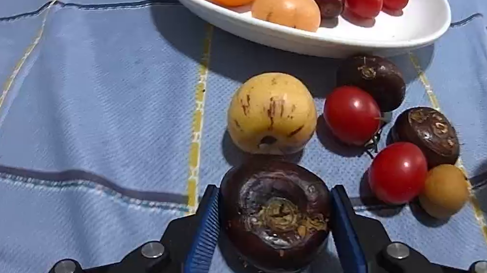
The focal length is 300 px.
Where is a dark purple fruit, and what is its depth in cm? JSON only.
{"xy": [274, 204], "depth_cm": 10.4}
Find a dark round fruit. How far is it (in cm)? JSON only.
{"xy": [372, 74], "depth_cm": 15.0}
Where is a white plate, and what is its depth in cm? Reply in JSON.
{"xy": [424, 21], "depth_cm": 22.3}
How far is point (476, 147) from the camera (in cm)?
17.1
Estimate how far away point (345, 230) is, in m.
0.090
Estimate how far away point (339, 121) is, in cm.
14.7
